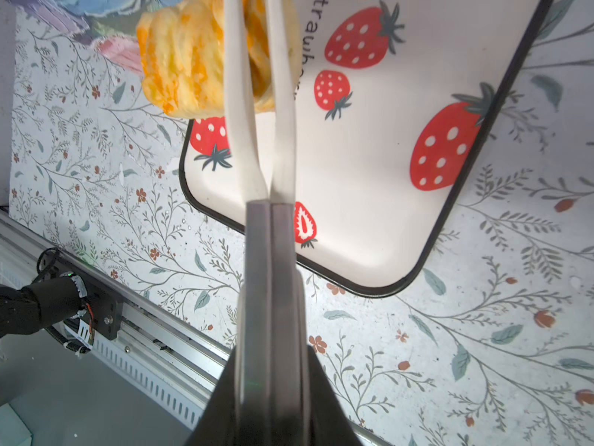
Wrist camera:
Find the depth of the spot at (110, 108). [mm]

327 mm

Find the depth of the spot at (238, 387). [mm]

61 mm

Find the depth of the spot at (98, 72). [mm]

328 mm

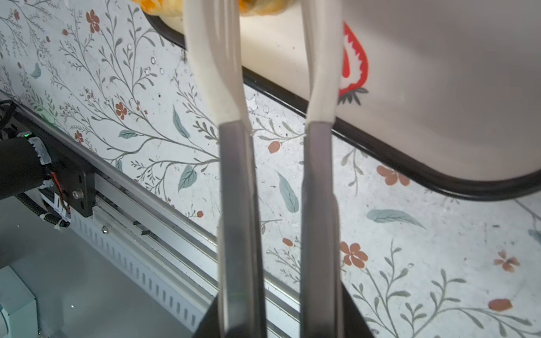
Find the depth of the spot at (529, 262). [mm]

129 mm

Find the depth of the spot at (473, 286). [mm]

147 mm

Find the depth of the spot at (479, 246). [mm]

138 mm

